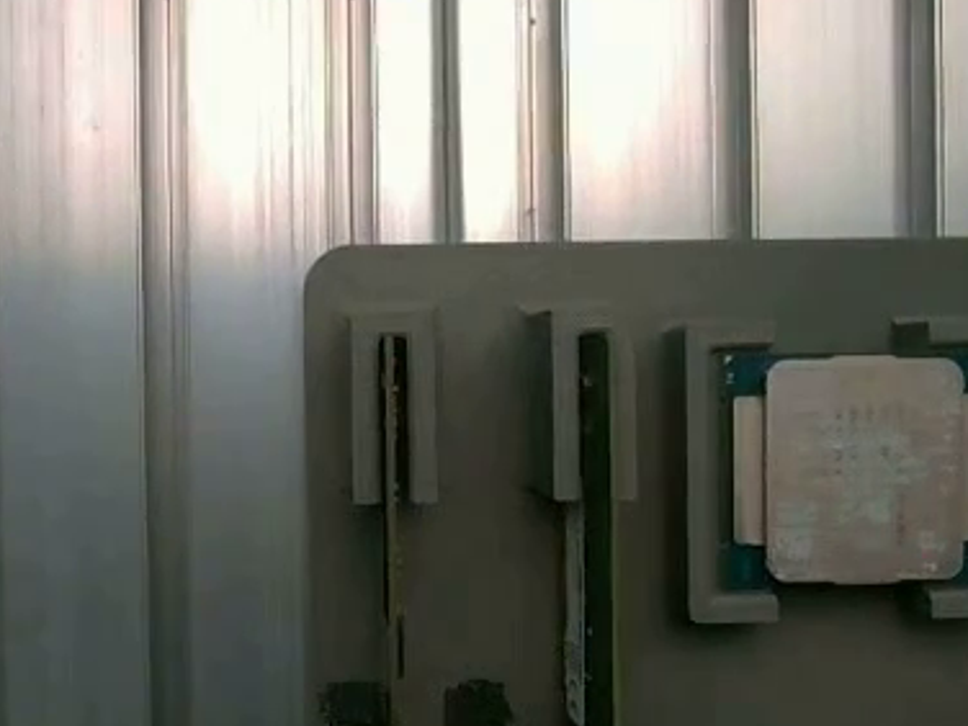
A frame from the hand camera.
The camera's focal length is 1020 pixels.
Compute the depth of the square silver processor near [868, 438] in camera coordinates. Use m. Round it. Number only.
0.19

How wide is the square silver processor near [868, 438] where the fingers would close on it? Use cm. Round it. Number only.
4

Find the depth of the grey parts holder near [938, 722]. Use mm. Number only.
204

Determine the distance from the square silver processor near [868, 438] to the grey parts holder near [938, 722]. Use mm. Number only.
64

